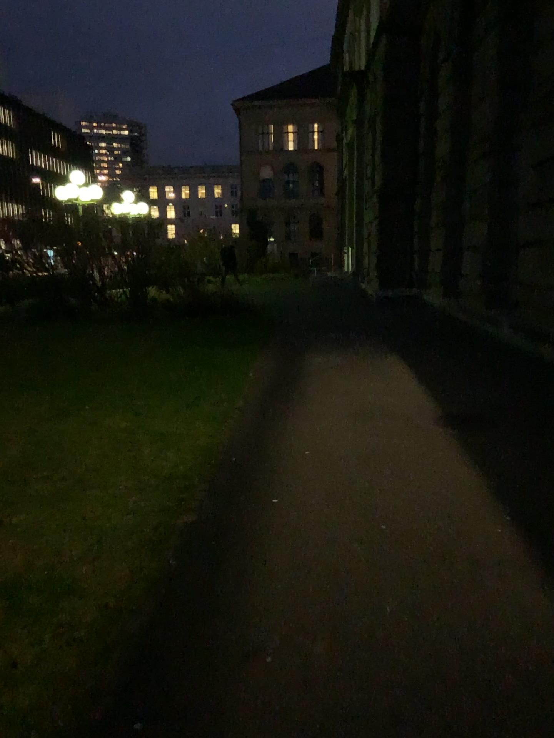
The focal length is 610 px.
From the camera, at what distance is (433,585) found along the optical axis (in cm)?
264

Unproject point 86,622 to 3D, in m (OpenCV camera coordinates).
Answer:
(-0.75, 1.04, 2.44)

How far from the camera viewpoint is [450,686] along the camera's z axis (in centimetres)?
206

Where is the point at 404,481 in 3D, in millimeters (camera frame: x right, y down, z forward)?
(786, 740, 3754)

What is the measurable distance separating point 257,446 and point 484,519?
69.0 inches

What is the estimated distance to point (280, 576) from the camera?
2754 mm

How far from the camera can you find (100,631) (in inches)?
94.1

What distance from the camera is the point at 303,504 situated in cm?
349

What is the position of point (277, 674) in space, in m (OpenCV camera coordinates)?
(0.00, 1.10, 2.14)

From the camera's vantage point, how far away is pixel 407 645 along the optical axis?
2.27 m

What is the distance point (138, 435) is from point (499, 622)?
3.01 metres

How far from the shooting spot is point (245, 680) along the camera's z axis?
212 cm

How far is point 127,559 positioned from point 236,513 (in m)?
0.70

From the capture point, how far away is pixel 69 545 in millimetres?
3043

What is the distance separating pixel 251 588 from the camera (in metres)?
2.67

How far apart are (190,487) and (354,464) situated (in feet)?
3.59
